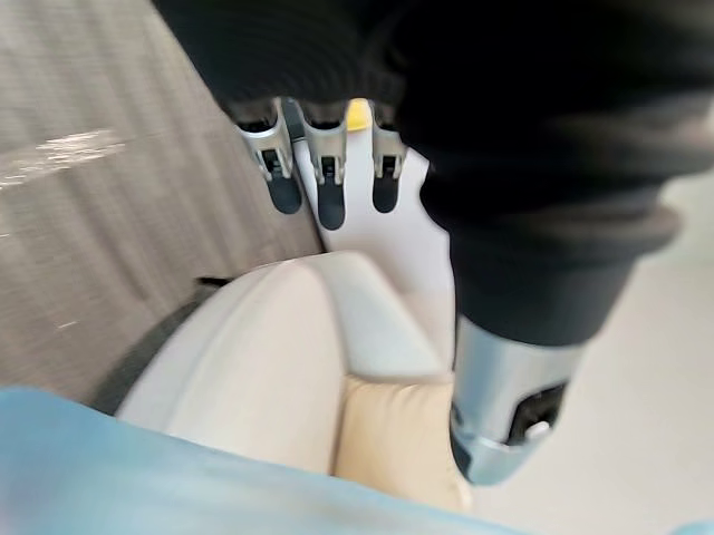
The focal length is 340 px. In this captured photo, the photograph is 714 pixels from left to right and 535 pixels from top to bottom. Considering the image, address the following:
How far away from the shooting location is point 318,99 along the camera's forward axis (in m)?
0.06

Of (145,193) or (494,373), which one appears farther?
(145,193)

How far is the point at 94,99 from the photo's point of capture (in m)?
0.76

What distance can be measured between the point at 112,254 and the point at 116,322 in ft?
0.50

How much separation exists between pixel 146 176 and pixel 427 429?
3.188 ft

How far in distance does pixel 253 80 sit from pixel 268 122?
0.209ft

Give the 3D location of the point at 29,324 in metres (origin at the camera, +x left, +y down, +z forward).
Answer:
(0.606, 0.088, 0.600)

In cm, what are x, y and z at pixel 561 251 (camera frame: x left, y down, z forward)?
(-2.5, -0.3, 4.4)

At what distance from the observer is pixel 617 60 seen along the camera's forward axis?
37mm

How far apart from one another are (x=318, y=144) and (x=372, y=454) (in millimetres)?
811

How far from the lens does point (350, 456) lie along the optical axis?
790 mm

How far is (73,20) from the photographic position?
72.4 cm

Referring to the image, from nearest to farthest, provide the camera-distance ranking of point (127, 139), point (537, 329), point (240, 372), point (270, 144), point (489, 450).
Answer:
point (537, 329)
point (489, 450)
point (270, 144)
point (240, 372)
point (127, 139)

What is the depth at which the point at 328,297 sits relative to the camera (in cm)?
90.4

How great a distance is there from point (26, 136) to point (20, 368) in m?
0.43

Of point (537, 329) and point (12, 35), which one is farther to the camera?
point (12, 35)

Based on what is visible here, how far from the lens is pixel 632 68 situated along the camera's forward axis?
0.123ft

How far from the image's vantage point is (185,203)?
99.4 cm

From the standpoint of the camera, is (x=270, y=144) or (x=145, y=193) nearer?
(x=270, y=144)

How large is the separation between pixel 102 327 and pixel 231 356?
0.38 meters

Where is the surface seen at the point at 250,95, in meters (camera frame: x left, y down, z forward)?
(0.023, -0.036, 0.067)

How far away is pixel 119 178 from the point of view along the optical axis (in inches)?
31.58

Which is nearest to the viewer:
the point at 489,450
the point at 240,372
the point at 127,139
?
the point at 489,450
